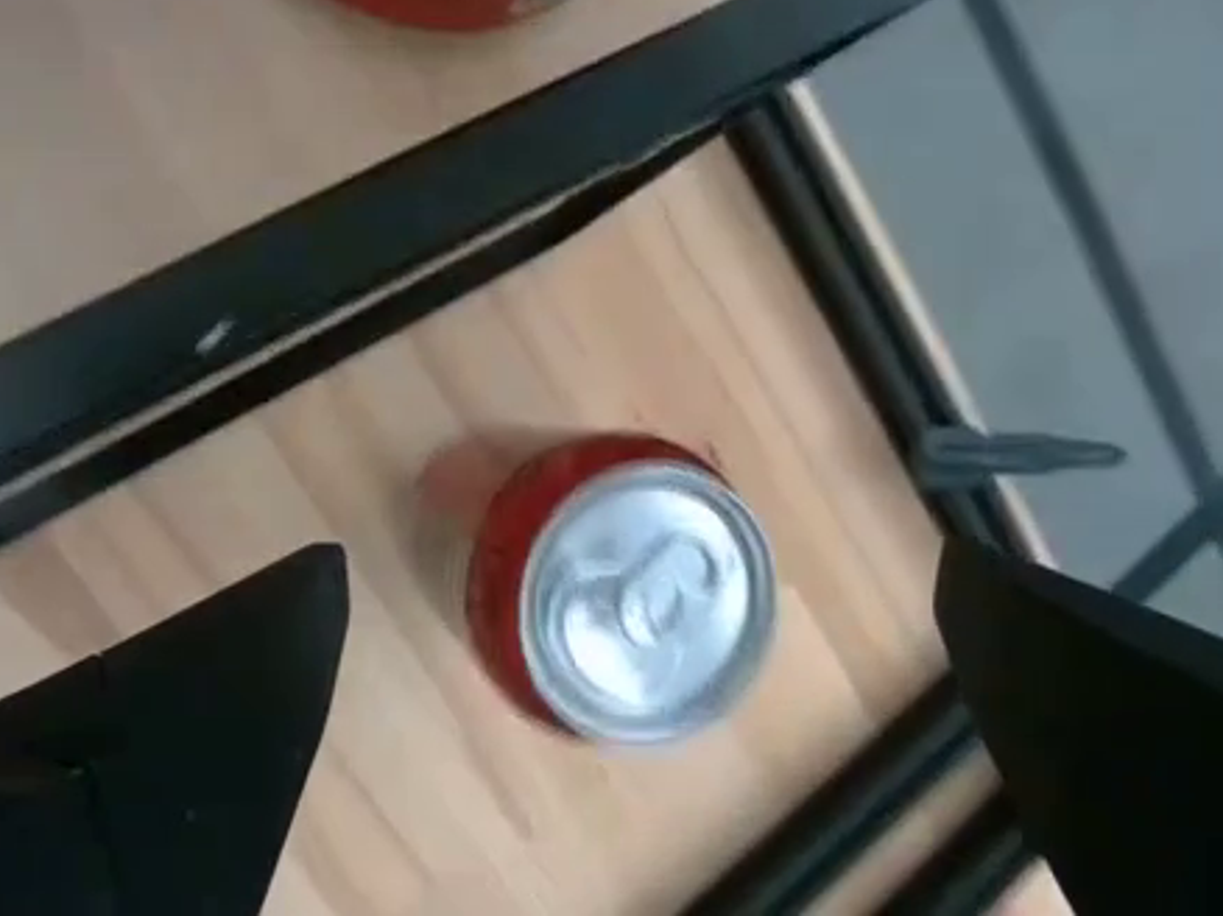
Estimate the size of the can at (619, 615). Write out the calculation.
Actual span ≈ 6.0 cm
Endpoints: (619, 434), (619, 741)
Apparent span = 741 − 434 = 307 px
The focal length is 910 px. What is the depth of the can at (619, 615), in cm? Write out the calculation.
Depth = focal length × actual span / apparent span = 910 × 6.0 / 307 = 17.8 cm
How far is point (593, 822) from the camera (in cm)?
30.5
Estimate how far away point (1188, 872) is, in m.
0.07
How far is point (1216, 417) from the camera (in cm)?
152.7
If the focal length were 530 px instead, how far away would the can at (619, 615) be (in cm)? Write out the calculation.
Depth = focal length × actual span / apparent span = 530 × 6.0 / 307 = 10.4 cm
